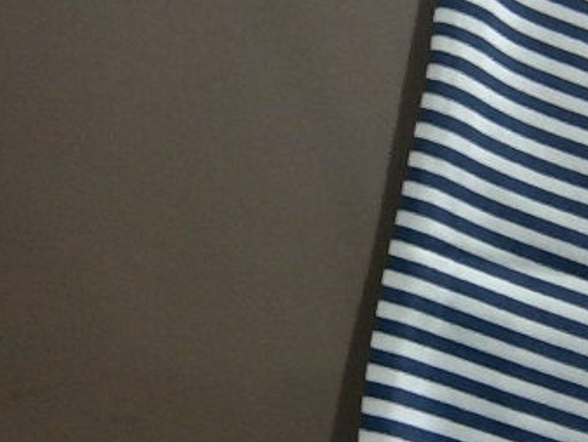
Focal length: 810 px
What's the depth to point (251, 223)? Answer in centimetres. 17.2 cm
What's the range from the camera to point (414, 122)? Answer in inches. 6.9 in
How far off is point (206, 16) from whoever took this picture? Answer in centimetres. 17.3 cm
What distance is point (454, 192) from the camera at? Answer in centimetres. 17.5 cm
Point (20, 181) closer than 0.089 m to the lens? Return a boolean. False
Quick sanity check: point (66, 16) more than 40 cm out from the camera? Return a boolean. False
